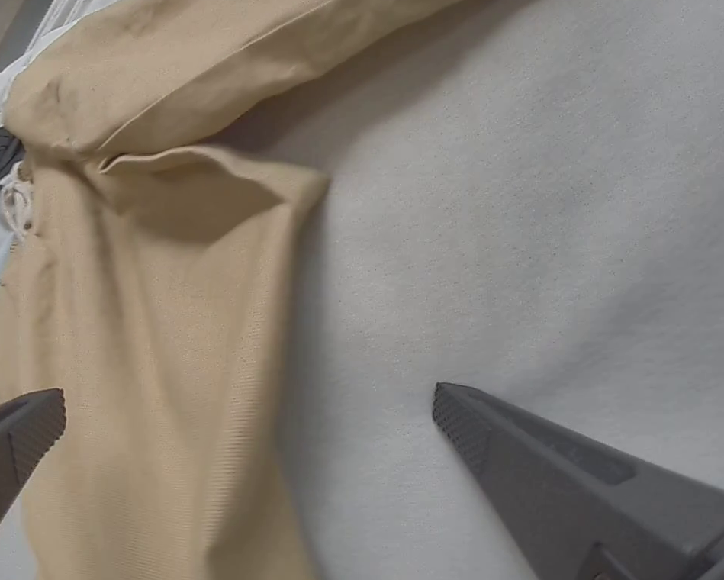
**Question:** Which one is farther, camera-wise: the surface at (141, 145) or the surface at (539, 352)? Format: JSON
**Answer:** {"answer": "surface at (141, 145)"}

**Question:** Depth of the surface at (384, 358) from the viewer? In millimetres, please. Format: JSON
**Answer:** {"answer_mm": 100}

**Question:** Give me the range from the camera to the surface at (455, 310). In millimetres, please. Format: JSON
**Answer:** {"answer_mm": 92}

